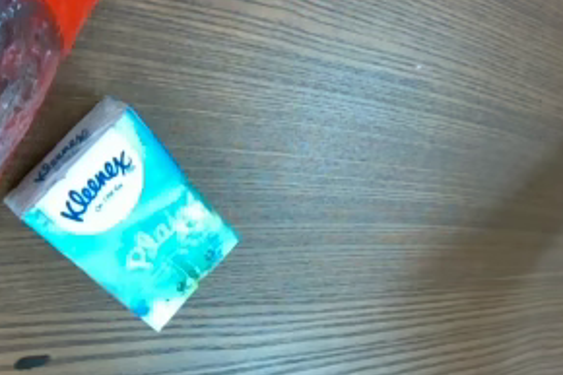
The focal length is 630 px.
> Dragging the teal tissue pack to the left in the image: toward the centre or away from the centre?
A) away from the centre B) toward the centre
A
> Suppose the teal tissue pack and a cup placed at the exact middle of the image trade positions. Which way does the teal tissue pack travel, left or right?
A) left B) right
B
